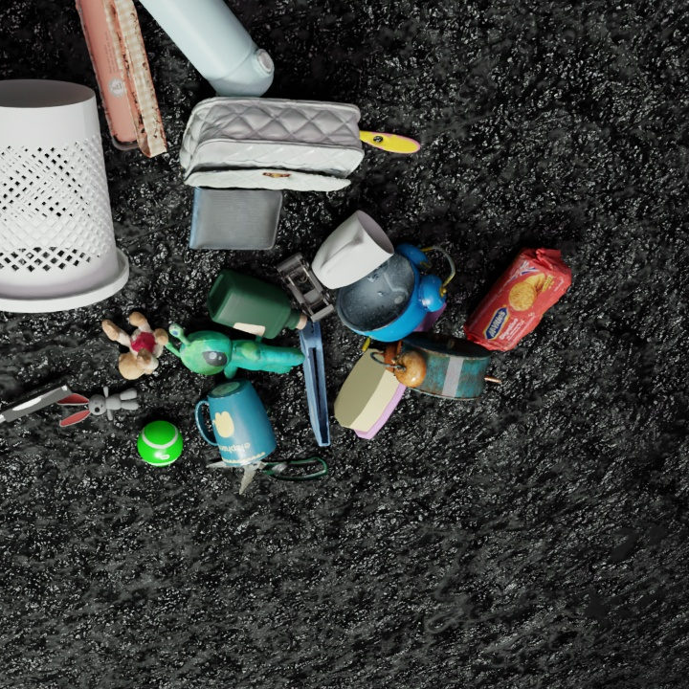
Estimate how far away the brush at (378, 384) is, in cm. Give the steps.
Edge pixels: (444, 306), (365, 438)
Actual size across the view ≈ 21.9 cm
Size in pixels = √((444 − 365)² + (438 − 306)²) = 154 px
Focal length ≈ 880 px
Depth = focal length × actual size / size in pixels = 880 × 21.9 / 154 = 125.1 cm
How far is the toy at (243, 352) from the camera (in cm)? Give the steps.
Edge pixels: (168, 333), (304, 361)
Actual size across the view ≈ 18.6 cm
Size in pixels = √((304 − 168)² + (361 − 333)²) = 139 px
Depth = focal length × actual size / size in pixels = 880 × 18.6 / 139 = 117.8 cm
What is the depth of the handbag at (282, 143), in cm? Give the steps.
Edge pixels: (181, 144), (363, 149)
Actual size across the view ≈ 20.5 cm
Size in pixels = √((363 − 181)² + (149 − 144)²) = 182 px
Depth = focal length × actual size / size in pixels = 880 × 20.5 / 182 = 99.1 cm
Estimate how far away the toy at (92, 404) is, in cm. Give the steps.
Edge pixels: (56, 402), (137, 391)
Actual size across the view ≈ 11.4 cm
Size in pixels = √((137 − 56)² + (402 − 391)²) = 82 px
Depth = focal length × actual size / size in pixels = 880 × 11.4 / 82 = 122.3 cm
